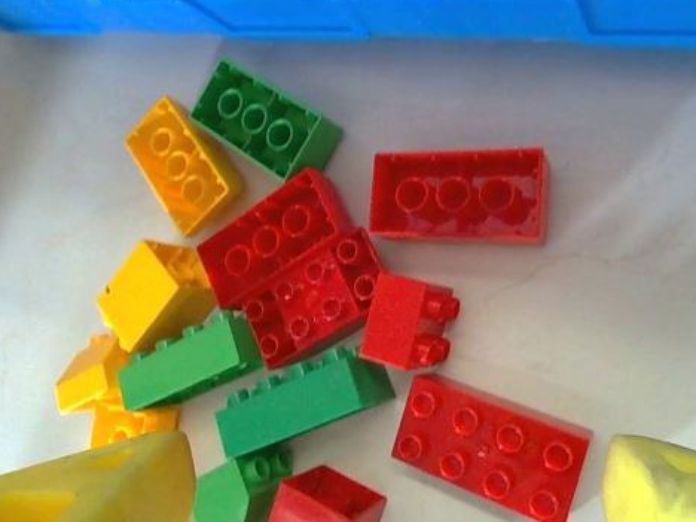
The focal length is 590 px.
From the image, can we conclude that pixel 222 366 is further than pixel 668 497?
Yes

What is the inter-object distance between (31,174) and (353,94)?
0.209 metres

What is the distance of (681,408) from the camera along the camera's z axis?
0.614 ft

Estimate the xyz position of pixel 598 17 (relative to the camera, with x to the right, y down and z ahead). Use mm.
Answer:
(79, -77, 177)

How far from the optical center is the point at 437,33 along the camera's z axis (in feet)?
0.695

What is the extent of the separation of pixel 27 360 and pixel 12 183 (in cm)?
10.6

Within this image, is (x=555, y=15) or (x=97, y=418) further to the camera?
(x=97, y=418)

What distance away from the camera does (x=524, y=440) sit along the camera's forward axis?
188 millimetres

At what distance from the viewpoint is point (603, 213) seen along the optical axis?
0.673ft

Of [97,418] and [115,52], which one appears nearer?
[97,418]

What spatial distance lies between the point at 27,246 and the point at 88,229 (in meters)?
0.048

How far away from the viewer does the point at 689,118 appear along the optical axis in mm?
195

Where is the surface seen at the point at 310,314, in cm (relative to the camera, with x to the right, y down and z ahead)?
(-1.5, 2.1, 23.4)

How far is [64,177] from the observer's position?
337 millimetres

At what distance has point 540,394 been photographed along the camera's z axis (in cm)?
20.9

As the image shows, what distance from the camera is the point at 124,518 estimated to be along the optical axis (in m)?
0.075

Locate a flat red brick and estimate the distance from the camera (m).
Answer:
[488,449], 0.195 m

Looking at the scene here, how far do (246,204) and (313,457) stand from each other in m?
0.117
